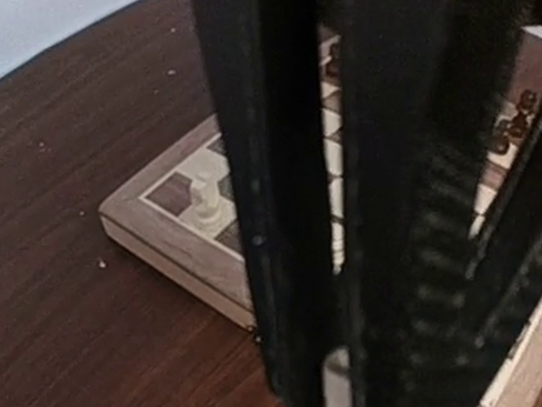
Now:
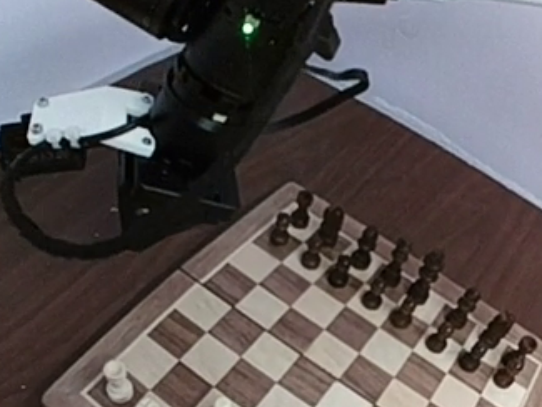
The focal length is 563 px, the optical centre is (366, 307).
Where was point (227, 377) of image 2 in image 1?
hidden
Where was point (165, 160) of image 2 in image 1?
out of view
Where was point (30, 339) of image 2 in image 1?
[90, 175]
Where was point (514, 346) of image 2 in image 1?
out of view
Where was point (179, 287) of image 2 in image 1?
hidden
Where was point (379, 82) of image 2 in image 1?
out of view
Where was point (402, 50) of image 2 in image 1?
out of view
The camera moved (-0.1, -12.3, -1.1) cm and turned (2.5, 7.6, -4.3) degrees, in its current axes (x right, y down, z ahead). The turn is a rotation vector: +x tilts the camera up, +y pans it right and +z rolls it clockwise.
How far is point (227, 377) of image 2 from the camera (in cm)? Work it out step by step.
In image 1: hidden, so can't triangulate
Depth by eye: about 36.5 cm
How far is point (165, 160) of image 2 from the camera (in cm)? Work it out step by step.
In image 1: out of view, so can't triangulate
Depth by eye: about 30.0 cm
